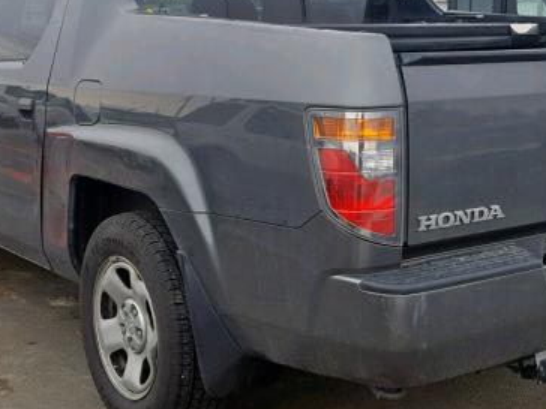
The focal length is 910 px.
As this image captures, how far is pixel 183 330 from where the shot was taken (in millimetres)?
3070

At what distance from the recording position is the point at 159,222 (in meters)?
3.25

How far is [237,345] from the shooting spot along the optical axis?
116 inches

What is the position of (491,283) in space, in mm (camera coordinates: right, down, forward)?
(620, 226, 2566)

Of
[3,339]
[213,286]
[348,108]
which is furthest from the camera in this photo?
[3,339]

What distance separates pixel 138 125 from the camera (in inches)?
124

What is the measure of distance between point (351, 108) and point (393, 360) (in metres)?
0.71

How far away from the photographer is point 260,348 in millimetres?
2859

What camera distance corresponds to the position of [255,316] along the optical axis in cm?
279

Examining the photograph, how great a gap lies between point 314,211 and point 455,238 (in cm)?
45

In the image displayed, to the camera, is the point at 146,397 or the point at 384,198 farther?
the point at 146,397

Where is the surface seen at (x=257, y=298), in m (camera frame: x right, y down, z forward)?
(-0.05, 0.29, 2.76)

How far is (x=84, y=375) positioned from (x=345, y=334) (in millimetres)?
1932

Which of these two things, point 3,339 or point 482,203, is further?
point 3,339

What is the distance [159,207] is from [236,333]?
50 centimetres

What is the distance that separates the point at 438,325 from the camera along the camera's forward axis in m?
2.49

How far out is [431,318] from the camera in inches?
97.5

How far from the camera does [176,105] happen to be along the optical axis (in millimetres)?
2966

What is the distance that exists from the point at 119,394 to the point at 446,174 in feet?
5.34

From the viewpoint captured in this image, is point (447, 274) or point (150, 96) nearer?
point (447, 274)

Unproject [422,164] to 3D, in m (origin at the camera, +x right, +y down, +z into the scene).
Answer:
(0.42, -0.11, 2.53)

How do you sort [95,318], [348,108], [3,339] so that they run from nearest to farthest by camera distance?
[348,108] < [95,318] < [3,339]

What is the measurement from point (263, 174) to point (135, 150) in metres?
0.63
